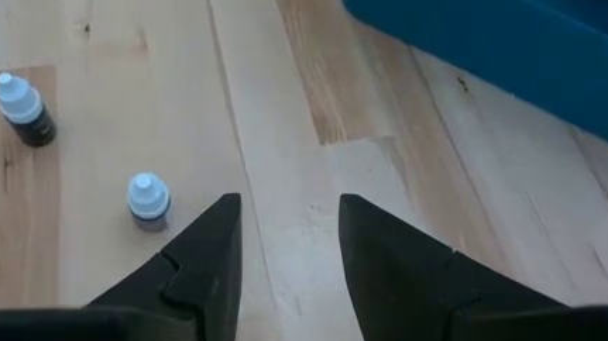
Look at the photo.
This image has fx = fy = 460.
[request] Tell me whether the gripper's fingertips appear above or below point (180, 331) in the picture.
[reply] above
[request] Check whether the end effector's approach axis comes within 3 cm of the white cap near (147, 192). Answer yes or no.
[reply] no
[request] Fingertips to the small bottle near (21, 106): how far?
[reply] ~15.1 cm
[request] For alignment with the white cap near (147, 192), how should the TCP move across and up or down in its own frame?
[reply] left 5.1 cm, then down 3.3 cm
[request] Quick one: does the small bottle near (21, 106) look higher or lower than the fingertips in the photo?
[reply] higher
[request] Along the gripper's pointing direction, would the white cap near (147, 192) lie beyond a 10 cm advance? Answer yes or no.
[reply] no
